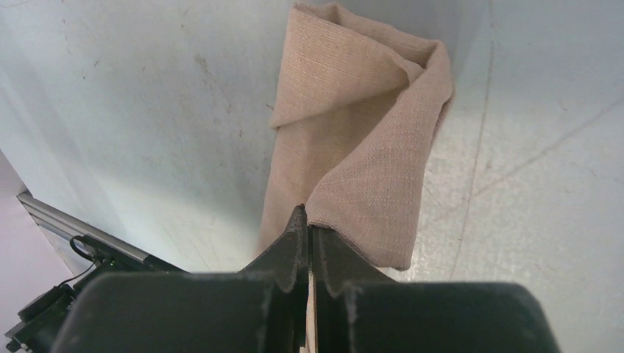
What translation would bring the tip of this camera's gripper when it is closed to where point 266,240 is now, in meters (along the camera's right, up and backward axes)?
(-0.038, -0.035, -0.107)

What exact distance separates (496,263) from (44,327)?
50.1 centimetres

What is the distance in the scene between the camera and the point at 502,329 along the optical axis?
0.030 meters

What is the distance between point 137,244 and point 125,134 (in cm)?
20.3

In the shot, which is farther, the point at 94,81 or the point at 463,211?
the point at 94,81

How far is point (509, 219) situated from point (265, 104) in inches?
6.02

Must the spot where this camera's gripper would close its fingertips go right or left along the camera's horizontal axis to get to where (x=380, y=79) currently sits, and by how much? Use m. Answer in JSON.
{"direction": "right", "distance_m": 0.032}

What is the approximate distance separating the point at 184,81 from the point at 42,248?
2.279 feet

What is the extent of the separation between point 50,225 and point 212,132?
1.873 ft

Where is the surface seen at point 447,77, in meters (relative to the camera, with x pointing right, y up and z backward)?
(0.056, 0.042, -0.133)

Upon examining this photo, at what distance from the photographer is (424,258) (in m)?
0.204

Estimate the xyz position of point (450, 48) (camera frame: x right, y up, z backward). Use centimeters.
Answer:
(5.9, 5.5, -13.6)

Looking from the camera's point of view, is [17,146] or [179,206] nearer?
[179,206]

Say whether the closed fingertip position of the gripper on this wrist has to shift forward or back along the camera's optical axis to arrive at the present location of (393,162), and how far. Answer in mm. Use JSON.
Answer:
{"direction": "back", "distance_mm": 31}

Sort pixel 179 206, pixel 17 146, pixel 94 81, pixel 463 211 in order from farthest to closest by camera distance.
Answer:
pixel 17 146 > pixel 179 206 > pixel 94 81 > pixel 463 211

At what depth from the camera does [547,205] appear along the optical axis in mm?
150

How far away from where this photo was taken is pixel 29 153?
0.454 metres

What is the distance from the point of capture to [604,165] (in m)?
0.131

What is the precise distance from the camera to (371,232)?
0.120 m

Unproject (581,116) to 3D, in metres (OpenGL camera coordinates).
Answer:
(0.107, 0.024, -0.126)

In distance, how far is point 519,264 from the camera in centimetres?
17.4

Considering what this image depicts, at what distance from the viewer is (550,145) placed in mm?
137

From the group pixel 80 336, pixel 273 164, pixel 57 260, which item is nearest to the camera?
pixel 80 336

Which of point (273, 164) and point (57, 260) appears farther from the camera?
point (57, 260)

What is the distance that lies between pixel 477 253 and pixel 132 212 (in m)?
0.379

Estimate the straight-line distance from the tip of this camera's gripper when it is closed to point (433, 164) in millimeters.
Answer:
71

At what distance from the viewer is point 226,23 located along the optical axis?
0.600 ft
